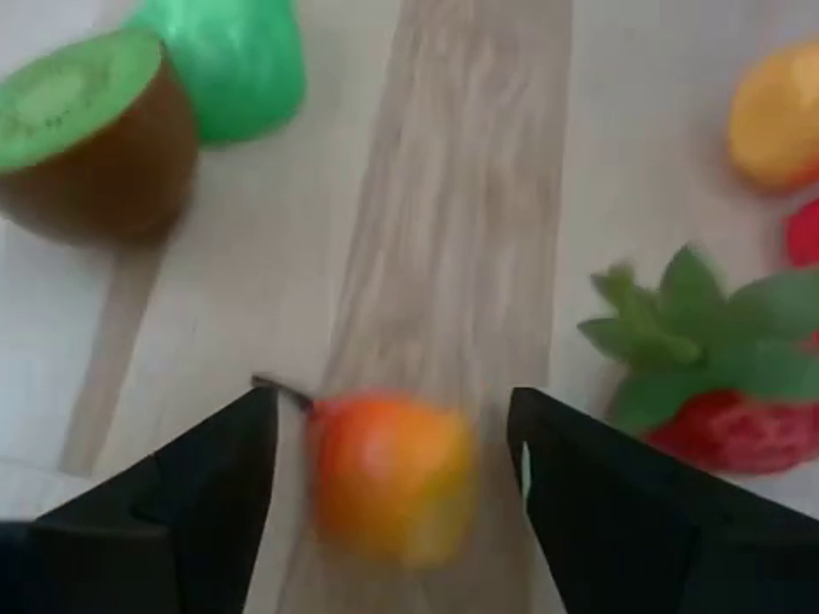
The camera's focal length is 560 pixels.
**Question:** Would the green fruit near (220, 63) be in the half of this photo touching the neighbouring image if the neighbour went on the right?
**Answer:** no

**Question:** If grasping right here misses the orange fruit near (809, 104), was the gripper too far to the right or left in the camera view?
**Answer:** left

**Question:** Of the green fruit near (220, 63) and the strawberry near (703, 381), is the green fruit near (220, 63) the one that isn't nearer the camera?
**Answer:** yes

**Question:** If you listed the objects in the order a Hebrew reader scans a line, which comes last, the orange fruit near (809, 104) or the small orange-red fruit near (390, 476)?
**Answer:** the small orange-red fruit

**Question:** If this photo were printed mirror-reversed across a two-page spread, which page would the green fruit near (220, 63) be on, left or right?
**Answer:** right

**Question:** If you cropped inward from the left edge of this photo, which would be cut off first, the strawberry near (703, 381) or the small orange-red fruit near (390, 476)?
**Answer:** the small orange-red fruit

